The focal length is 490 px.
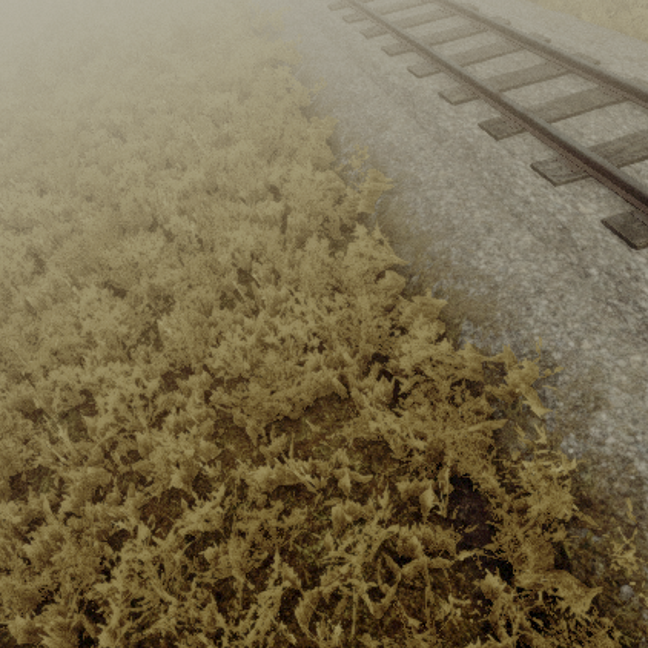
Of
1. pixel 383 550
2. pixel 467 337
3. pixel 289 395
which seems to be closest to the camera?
pixel 383 550

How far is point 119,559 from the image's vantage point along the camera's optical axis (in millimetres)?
4302

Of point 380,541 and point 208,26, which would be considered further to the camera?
point 208,26

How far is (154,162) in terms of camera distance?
27.0 feet

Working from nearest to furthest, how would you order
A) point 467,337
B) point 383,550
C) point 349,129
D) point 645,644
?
point 645,644
point 383,550
point 467,337
point 349,129

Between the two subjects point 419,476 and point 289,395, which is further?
point 289,395

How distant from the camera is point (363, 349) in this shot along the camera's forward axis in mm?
4994

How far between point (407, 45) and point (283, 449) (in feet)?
25.8

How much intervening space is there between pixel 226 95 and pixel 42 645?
836 cm

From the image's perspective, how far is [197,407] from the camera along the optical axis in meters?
4.99

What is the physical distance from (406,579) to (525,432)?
147 centimetres

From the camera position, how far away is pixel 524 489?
3.96 meters

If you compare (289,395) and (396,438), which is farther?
(289,395)

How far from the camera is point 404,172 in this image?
6458mm

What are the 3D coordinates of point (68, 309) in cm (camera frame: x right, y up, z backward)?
(-311, 20, -591)

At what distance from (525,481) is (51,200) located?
23.7 ft

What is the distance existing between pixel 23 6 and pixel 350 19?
15479 mm

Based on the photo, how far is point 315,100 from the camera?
340 inches

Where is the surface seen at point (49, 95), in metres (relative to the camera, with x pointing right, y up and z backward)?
(-6.66, 5.54, -11.12)

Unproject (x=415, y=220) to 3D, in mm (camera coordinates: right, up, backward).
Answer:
(1103, 1280, -5868)

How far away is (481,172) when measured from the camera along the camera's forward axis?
610 centimetres

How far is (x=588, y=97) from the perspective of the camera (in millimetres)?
6629

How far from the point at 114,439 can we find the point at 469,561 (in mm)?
3221
